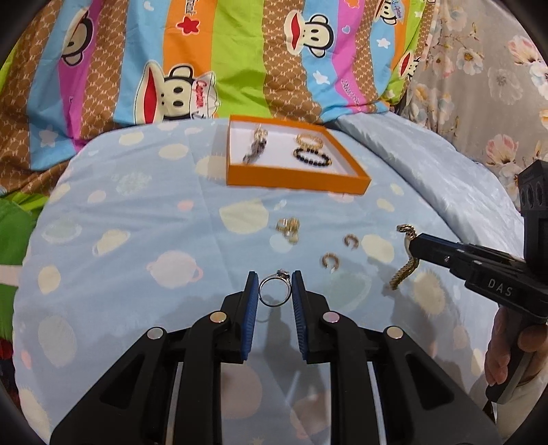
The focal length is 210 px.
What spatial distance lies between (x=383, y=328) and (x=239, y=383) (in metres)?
0.135

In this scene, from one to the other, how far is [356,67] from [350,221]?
2.448 ft

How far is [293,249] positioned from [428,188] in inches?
13.76

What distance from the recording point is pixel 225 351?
6.1 cm

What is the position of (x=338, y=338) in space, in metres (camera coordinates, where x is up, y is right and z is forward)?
(-0.039, 0.022, 0.060)

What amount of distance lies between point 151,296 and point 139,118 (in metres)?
0.431

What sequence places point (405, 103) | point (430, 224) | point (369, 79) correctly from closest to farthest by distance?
1. point (430, 224)
2. point (369, 79)
3. point (405, 103)

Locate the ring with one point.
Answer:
(274, 291)

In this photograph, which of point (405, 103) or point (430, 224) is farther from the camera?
point (405, 103)

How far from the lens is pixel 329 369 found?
0.129 metres

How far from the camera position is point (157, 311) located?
0.135 meters

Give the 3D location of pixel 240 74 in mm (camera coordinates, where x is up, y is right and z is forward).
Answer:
(382, -85, 439)

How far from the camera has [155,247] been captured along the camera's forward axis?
0.568ft

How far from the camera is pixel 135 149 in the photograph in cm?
27.7

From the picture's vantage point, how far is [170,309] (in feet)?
0.457

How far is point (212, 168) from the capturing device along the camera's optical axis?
10.86 inches

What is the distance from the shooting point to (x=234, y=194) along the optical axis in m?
0.245

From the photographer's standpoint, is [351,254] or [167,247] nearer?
[167,247]
